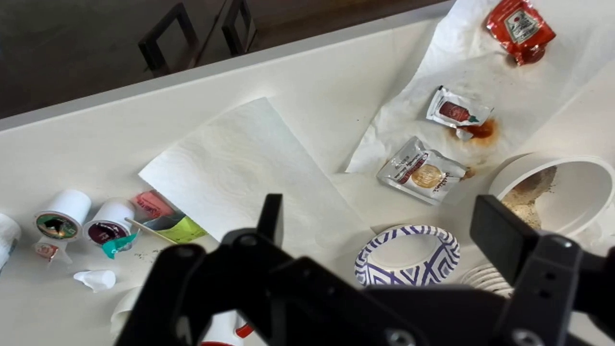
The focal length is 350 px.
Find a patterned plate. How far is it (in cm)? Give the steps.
Position in the image: (425, 273)
Endpoints: (357, 255), (459, 255)
Apparent size = 459 − 357 = 102 px
Physical size ≈ 14.7 cm
Depth = focal length × physical size / apparent size = 350 × 14.7 / 102 = 50.4 cm
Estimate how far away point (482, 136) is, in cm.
41.3
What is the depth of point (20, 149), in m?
0.378
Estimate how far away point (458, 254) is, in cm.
49.5
